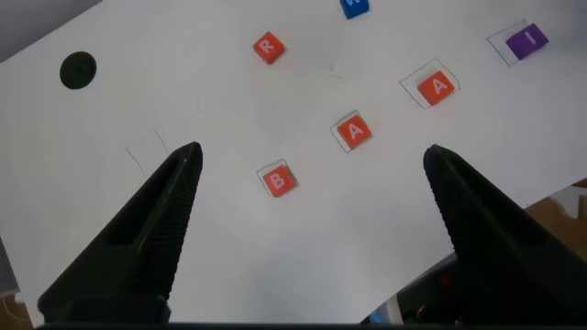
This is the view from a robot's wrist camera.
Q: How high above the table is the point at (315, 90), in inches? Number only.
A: 0.0
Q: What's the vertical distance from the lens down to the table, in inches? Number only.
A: 14.8
